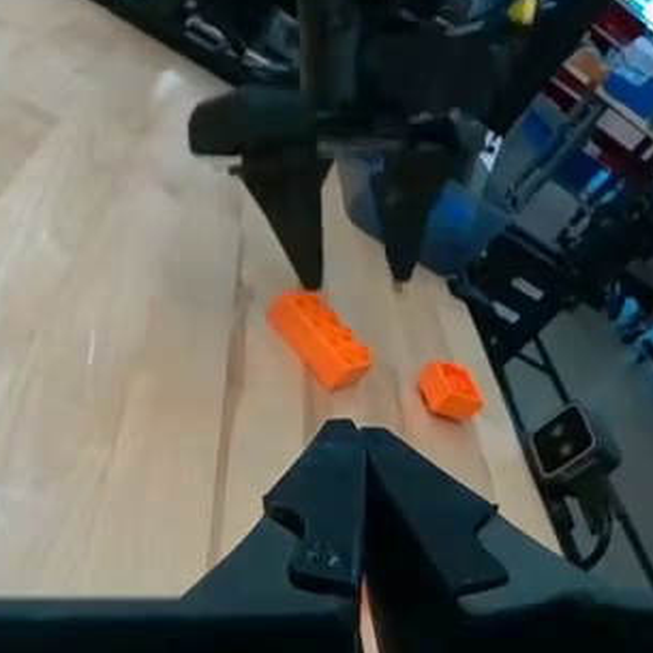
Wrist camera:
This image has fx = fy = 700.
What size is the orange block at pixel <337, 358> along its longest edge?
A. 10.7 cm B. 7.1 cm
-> B.
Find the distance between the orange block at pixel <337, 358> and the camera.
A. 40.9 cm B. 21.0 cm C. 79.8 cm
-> A.
